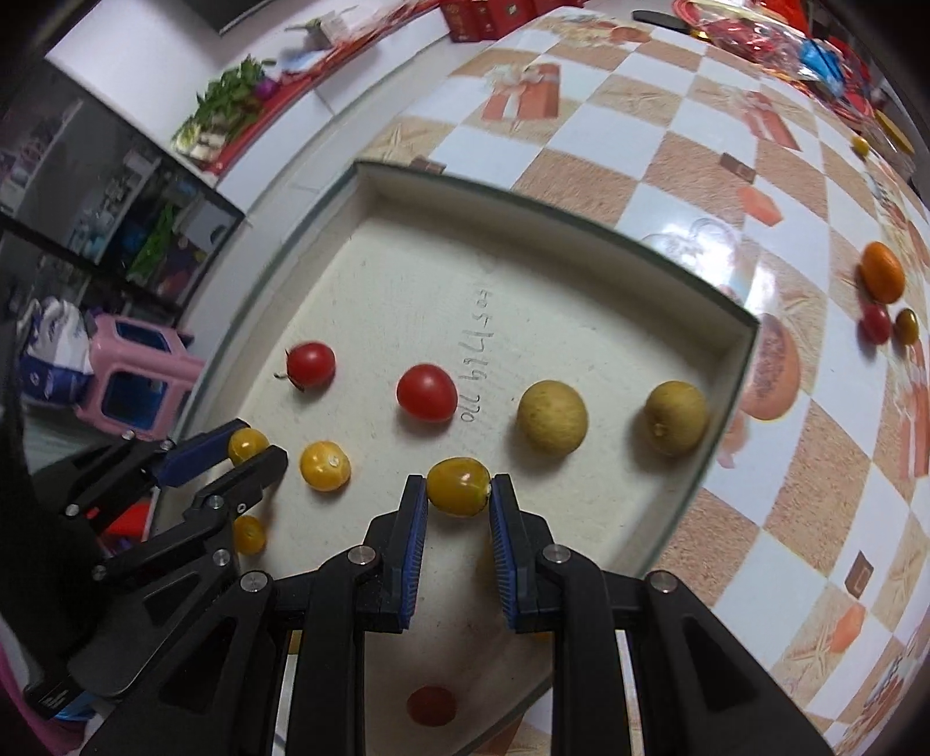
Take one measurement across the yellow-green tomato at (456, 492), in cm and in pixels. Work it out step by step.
True size ~ 2.0 cm
Endpoints: (455, 516), (460, 457)
Size in pixels = sqrt((460 - 455)**2 + (516 - 457)**2) = 59 px
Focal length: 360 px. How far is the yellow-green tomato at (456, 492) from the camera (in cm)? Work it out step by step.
Distance = focal length * true size / size in pixels = 360 * 2.0 / 59 = 12.2 cm
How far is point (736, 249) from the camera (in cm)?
13.0
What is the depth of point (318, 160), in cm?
112.9
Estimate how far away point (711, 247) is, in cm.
13.5
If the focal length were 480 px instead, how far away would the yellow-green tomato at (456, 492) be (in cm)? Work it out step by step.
Distance = focal length * true size / size in pixels = 480 * 2.0 / 59 = 16.3 cm
